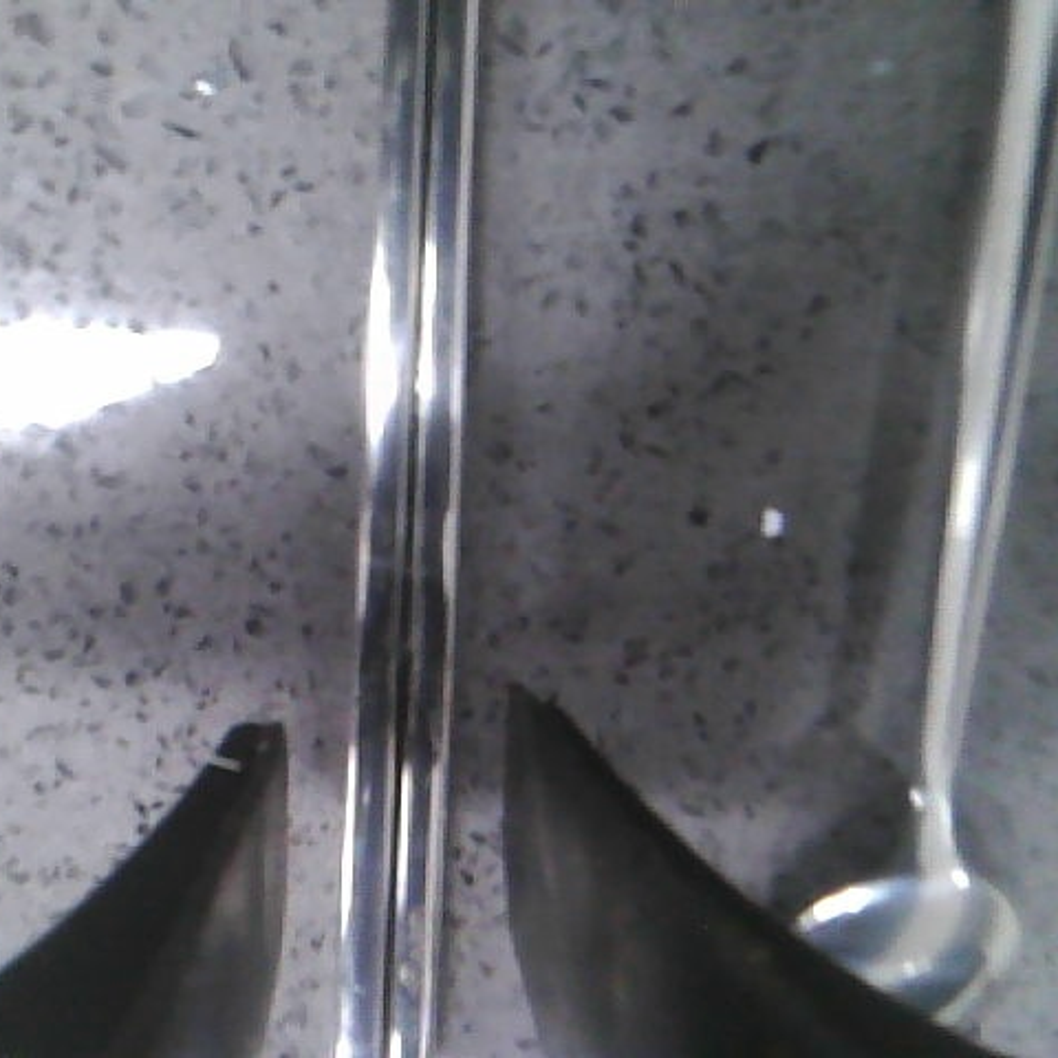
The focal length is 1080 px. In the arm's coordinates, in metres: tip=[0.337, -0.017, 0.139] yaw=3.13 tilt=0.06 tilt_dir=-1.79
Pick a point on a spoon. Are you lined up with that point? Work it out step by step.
Spoon: pixel (931, 935)
Spot straight below the gripper: (406, 707)
Gap right in the image ≈ 0.072 m
Gap up in the image ≈ -0.039 m
Image right, in the arm's axes = (cos(yaw), sin(yaw)) = (cos(3.13), sin(3.13)) = (-1.000, 0.012)
Image up, in the arm's axes = (-sin(yaw), cos(yaw)) = (-0.012, -1.000)
Move = gap right × image right + gap up × image up = 0.072 × (-1.000, 0.012) + (-0.039) × (-0.012, -1.000) = (-0.072, 0.040) m
New position = tip + move = (0.337, -0.017) + (-0.072, 0.040) = (0.265, 0.023) m
Distance to move = √((-0.072)² + 0.040²) = 0.082 m
Lined up (within 0.02 m)? 0.082 ≥ 0.02, so no
